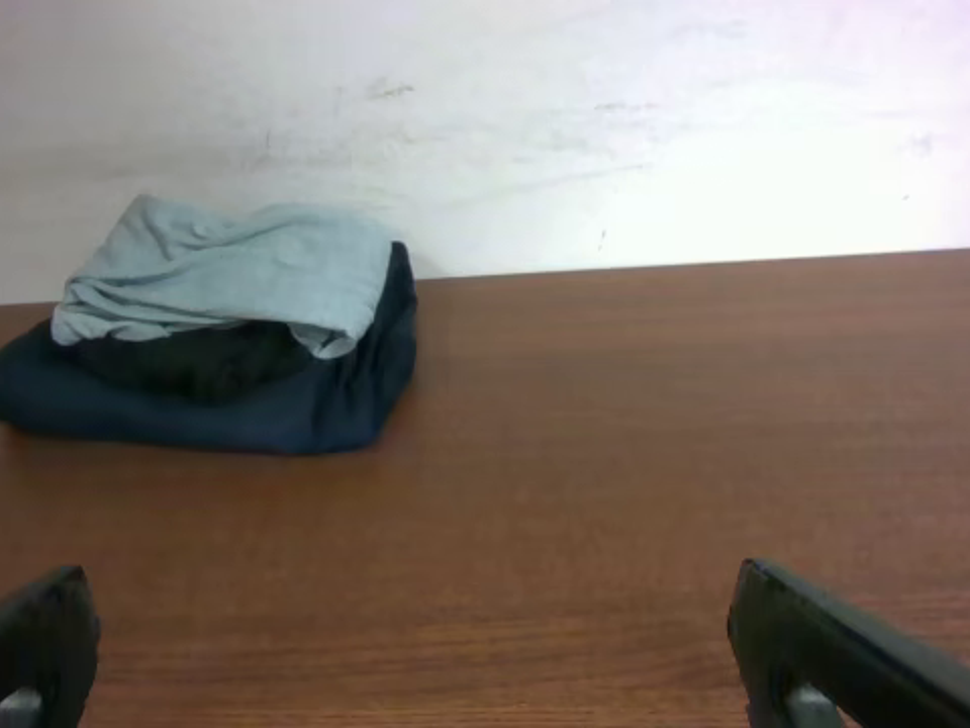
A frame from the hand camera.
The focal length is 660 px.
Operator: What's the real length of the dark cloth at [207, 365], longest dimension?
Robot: About 137 millimeters
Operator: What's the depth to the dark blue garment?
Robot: About 396 millimeters
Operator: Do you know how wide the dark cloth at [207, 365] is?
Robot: About 44 millimeters
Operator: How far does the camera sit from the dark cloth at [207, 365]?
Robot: About 407 millimeters
